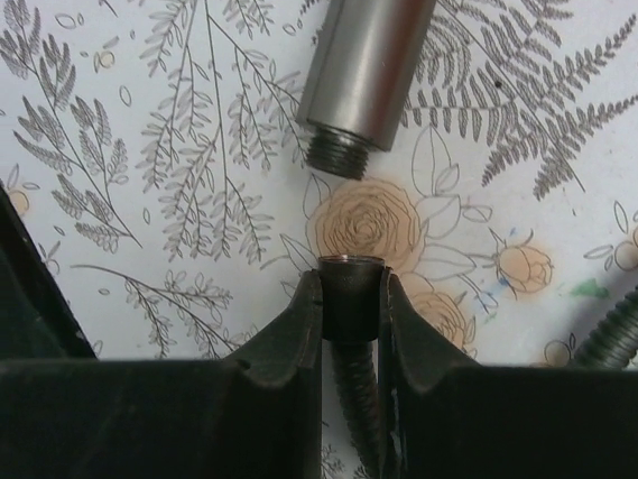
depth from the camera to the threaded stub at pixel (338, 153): 5in
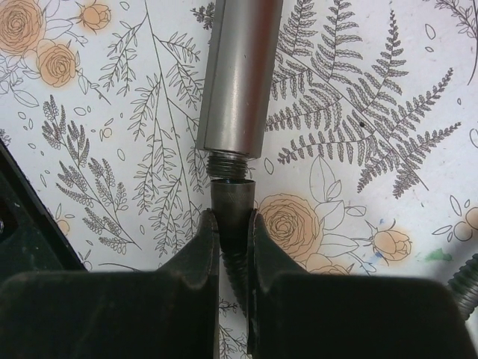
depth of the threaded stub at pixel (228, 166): 5in
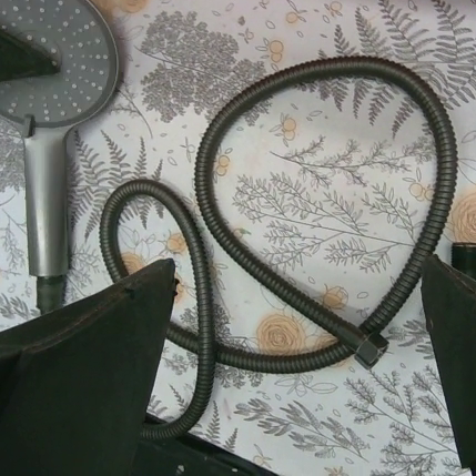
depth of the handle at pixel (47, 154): 15in
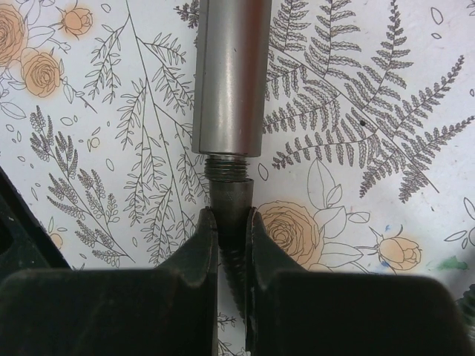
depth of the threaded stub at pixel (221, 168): 5in
